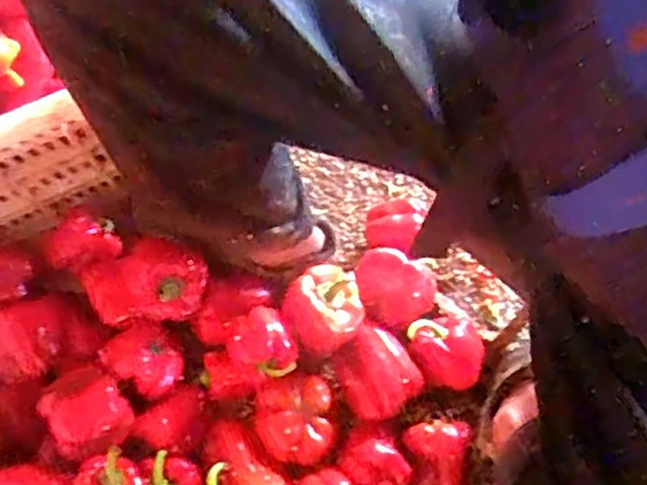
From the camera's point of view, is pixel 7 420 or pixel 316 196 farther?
pixel 316 196

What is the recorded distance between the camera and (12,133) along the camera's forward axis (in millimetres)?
580

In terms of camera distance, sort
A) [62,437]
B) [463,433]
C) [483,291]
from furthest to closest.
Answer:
[483,291] → [463,433] → [62,437]

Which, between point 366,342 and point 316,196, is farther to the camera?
point 316,196

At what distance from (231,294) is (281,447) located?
174mm

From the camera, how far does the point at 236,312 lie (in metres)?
0.774

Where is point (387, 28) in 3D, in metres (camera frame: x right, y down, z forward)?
(0.041, -0.137, 0.444)

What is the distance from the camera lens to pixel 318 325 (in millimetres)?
743

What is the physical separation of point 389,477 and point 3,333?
434 millimetres

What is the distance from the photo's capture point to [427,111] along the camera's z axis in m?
0.465

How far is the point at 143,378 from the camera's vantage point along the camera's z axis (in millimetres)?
742

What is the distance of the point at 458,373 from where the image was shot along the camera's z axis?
30.00 inches

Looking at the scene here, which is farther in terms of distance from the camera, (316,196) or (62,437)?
(316,196)

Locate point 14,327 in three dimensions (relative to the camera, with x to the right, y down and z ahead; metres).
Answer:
(-0.329, 0.091, 0.719)

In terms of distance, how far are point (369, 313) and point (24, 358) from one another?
1.224 ft

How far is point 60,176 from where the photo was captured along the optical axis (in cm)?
75.3

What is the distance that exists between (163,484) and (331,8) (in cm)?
52.1

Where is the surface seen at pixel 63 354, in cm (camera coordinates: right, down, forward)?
(-28.0, 12.1, 73.0)

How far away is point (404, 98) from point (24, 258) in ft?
1.775

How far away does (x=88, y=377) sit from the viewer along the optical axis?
0.709 m

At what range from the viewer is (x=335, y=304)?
739 millimetres

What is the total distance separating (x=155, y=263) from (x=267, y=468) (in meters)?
0.249

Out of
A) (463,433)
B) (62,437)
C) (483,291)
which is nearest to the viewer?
(62,437)
